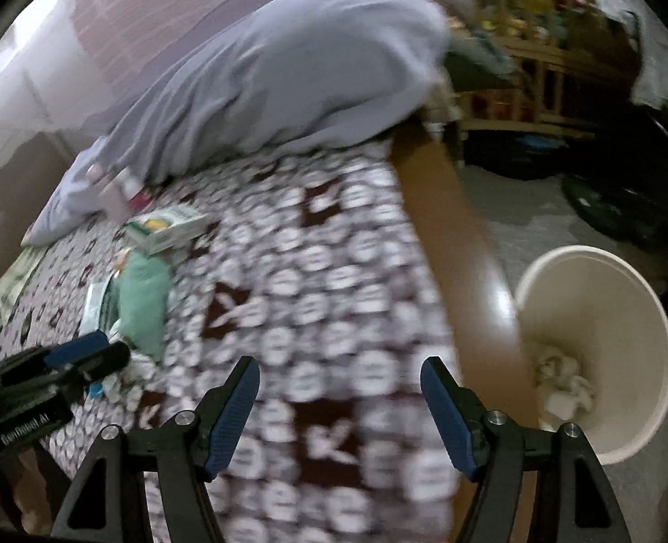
The range from the camera to pixel column 330, row 56 is 23cm.
Judging by eye, pixel column 293, row 211 is 28cm from the camera.
Looking at pixel column 283, row 350 and pixel column 341, row 499, what sits nearer the lens is pixel column 341, row 499.
A string stretched from pixel column 330, row 56 to pixel column 283, row 350 would measure 29cm.
Out of pixel column 413, row 413 and pixel column 138, row 330, closest to the camera is pixel column 413, row 413.
From pixel column 293, row 211 to pixel column 341, row 499 it is 25cm.
